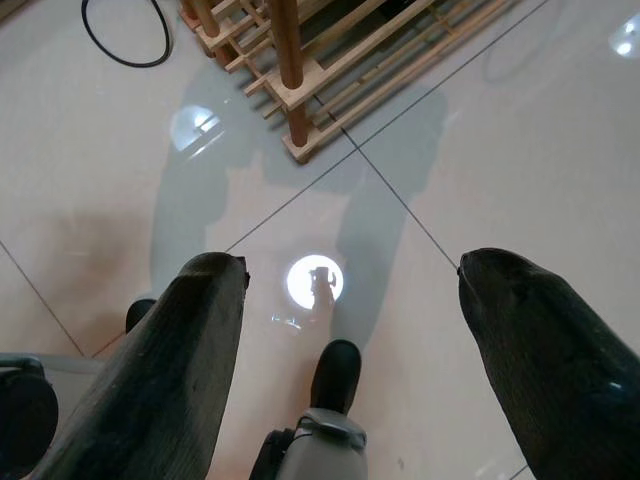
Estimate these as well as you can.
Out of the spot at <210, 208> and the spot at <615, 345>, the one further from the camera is the spot at <210, 208>.
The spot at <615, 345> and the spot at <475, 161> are 69 cm apart.
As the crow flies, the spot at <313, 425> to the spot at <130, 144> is 61 cm.
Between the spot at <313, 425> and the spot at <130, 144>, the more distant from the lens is the spot at <130, 144>.
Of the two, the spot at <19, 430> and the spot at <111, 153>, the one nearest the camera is the spot at <19, 430>.
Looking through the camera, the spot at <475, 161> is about 70 cm away.
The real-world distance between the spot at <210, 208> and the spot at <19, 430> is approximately 44 cm.
